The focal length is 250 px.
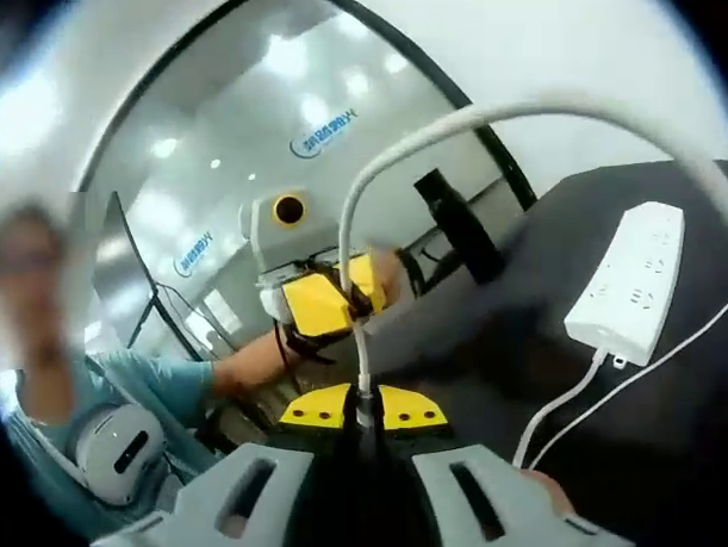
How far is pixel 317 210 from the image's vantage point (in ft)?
0.668

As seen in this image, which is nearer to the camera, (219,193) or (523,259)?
(523,259)

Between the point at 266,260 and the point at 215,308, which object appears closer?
the point at 266,260

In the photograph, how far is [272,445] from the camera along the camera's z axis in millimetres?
58

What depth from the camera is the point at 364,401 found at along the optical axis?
105 mm

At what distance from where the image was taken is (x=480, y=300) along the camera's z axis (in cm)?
37.5

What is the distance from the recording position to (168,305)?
0.813m

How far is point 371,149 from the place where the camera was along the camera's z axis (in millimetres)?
729

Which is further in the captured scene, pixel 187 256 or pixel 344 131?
pixel 187 256

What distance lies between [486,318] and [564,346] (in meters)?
0.143

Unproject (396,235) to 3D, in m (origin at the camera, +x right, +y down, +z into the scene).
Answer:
(0.103, -0.122, 0.796)

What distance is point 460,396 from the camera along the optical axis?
23.9 centimetres

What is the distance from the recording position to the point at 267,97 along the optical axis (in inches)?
26.66

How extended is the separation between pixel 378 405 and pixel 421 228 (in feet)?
2.443

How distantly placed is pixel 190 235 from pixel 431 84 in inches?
40.68

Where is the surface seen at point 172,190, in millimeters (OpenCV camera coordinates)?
(-756, -321, 739)

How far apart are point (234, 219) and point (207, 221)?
11.6 cm
